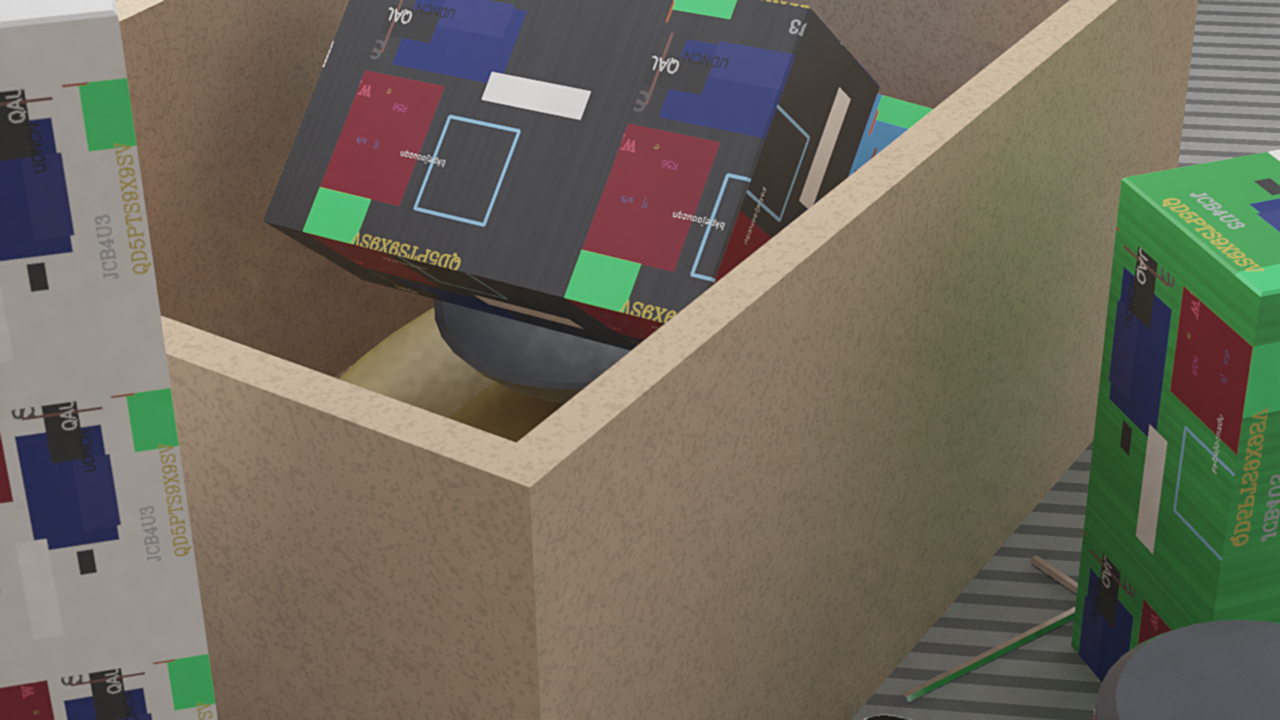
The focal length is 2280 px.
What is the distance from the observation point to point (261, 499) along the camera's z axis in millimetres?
522

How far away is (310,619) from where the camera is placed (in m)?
0.532

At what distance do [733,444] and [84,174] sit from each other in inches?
7.84

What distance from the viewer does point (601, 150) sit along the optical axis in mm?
648

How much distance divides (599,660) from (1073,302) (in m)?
0.274

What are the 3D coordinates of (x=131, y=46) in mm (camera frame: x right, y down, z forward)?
(-154, -95, 691)

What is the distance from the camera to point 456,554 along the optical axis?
49.2 centimetres

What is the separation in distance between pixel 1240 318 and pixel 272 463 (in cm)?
24.0

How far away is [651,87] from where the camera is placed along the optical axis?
64.7 cm

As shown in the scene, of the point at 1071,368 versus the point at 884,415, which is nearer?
the point at 884,415

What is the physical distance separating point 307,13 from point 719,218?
0.663ft

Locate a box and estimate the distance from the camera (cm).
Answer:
(568, 151), 65.3 cm

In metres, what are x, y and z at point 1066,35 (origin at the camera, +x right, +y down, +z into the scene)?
(0.125, -0.095, 0.665)

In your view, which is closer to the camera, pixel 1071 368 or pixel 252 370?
pixel 252 370

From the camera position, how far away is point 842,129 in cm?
66.4

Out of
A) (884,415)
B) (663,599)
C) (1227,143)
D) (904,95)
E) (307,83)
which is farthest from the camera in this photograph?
(1227,143)

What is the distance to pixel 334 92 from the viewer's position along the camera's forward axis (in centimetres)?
69.9

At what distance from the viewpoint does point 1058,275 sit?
71.1 centimetres
